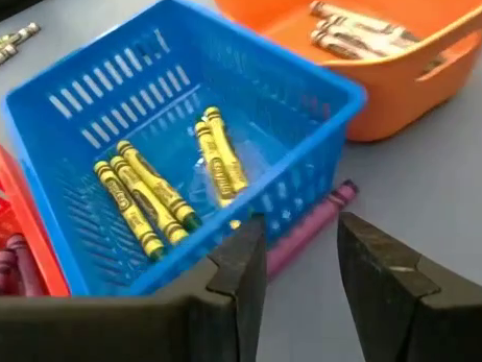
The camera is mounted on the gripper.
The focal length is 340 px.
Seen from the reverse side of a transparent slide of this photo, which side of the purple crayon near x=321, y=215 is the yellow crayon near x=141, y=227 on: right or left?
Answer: right
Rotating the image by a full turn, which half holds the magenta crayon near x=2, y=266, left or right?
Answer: left
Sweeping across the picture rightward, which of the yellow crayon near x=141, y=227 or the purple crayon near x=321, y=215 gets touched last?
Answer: the purple crayon
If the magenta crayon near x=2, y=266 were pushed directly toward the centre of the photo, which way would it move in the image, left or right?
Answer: right
